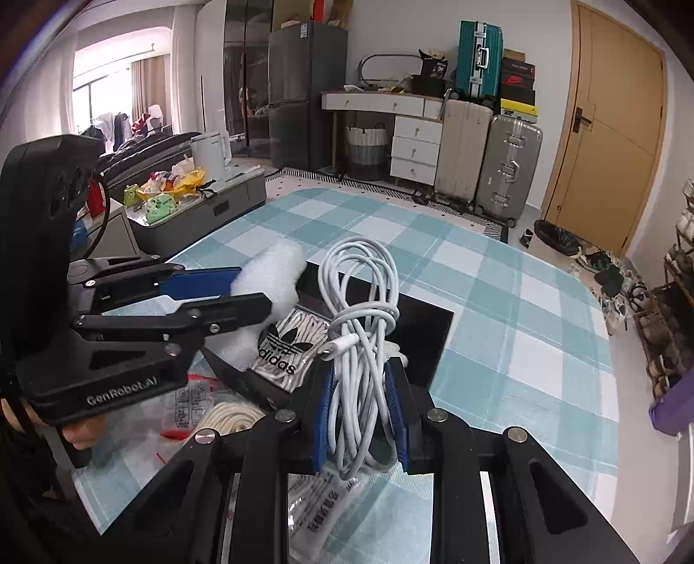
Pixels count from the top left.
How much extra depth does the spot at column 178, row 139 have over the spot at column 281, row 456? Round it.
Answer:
124 centimetres
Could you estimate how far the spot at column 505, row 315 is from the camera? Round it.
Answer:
31 centimetres
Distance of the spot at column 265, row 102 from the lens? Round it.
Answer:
198 centimetres
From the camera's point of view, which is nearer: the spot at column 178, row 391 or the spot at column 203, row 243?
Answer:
the spot at column 178, row 391
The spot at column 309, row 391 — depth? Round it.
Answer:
9 centimetres
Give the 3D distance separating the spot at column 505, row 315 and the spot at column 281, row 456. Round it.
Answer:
33 centimetres
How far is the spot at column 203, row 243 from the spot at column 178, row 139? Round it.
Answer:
172 centimetres
